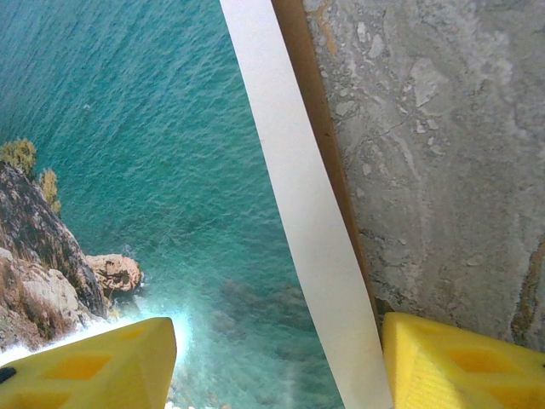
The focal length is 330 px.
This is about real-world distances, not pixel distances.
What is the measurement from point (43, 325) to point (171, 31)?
0.617 feet

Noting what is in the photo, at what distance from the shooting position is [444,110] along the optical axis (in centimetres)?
8.1

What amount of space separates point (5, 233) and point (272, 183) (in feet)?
0.638

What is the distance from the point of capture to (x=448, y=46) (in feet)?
0.257

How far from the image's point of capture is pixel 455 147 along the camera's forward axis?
0.081 m

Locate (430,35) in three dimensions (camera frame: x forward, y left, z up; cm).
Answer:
(8.0, -3.8, 4.1)

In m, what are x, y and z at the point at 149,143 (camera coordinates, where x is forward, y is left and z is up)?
(0.129, 0.048, 0.024)

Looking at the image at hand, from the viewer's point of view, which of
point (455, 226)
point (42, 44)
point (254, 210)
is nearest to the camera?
point (455, 226)

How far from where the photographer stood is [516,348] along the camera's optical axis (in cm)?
6.9

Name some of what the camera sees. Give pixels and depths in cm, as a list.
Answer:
- board (327, 146): 9.5 cm

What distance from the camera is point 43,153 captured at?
16.8cm

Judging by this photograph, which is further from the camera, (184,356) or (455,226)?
(184,356)

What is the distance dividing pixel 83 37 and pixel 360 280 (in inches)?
5.77

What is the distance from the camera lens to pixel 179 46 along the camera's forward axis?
0.115 meters

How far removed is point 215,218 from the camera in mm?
118

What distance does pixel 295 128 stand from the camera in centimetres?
9.7

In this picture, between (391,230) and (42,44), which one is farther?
(42,44)

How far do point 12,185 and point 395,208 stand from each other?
8.23 inches
